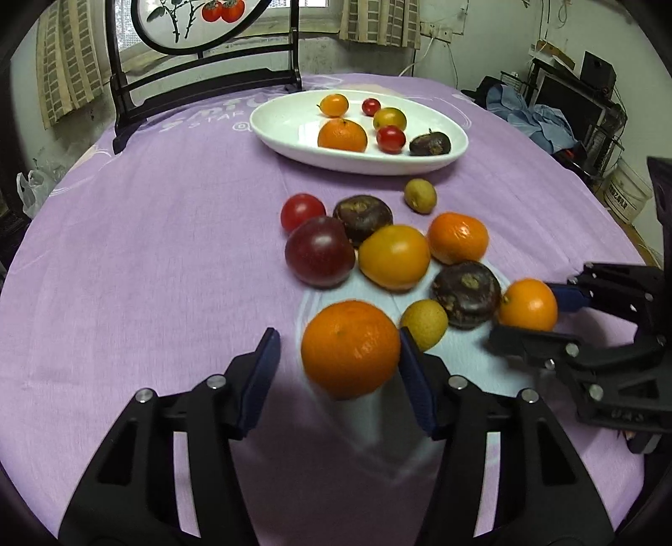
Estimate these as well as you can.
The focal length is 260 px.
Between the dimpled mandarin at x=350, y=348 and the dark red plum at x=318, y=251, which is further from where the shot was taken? dark red plum
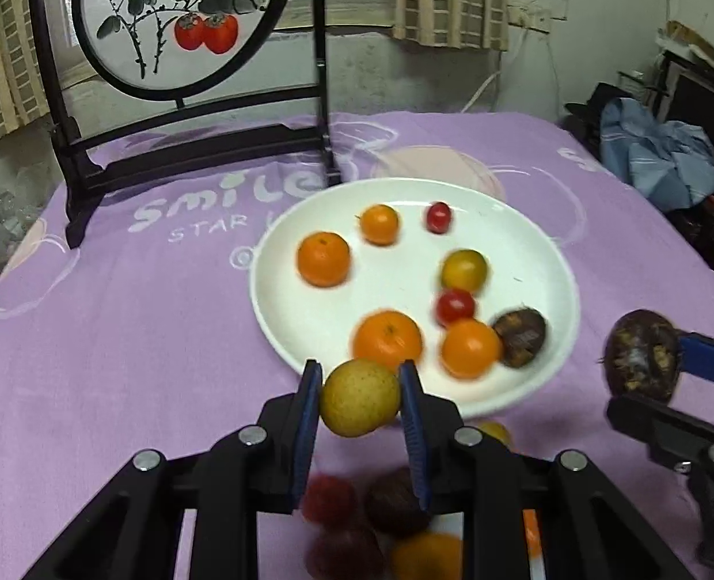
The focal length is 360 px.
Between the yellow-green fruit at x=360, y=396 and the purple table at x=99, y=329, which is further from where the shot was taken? purple table
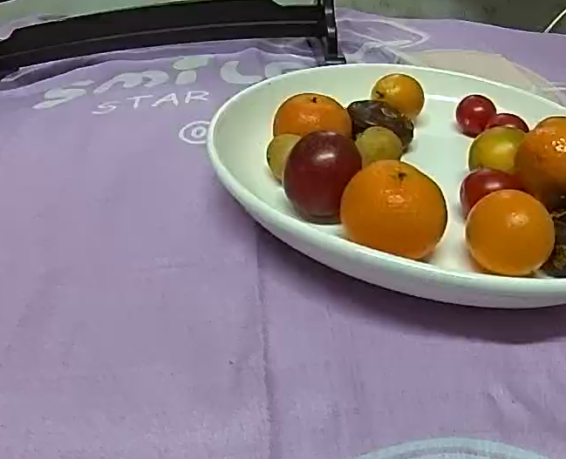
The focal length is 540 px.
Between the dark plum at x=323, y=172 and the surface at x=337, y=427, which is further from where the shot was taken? dark plum at x=323, y=172
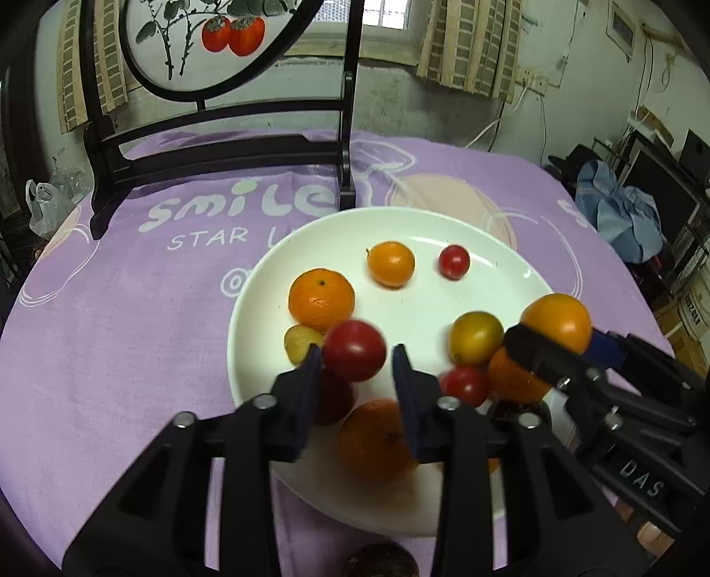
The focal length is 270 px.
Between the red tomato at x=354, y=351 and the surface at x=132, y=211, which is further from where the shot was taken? surface at x=132, y=211
